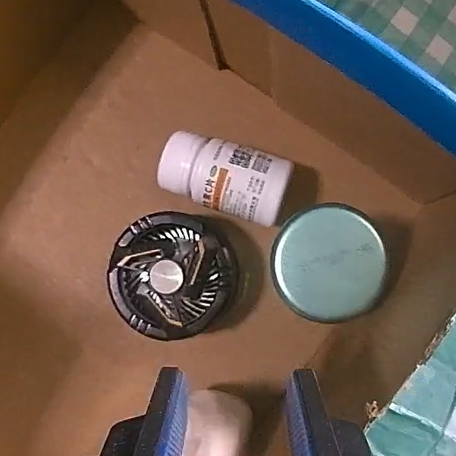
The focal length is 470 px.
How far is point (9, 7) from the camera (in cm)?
18.6
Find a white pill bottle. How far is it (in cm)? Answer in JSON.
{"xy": [240, 180], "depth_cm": 19.9}
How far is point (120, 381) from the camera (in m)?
0.238
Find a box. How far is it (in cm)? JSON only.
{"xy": [4, 123], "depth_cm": 24.3}
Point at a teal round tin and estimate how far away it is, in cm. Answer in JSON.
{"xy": [329, 253], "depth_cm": 16.4}
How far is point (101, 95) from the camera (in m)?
0.237
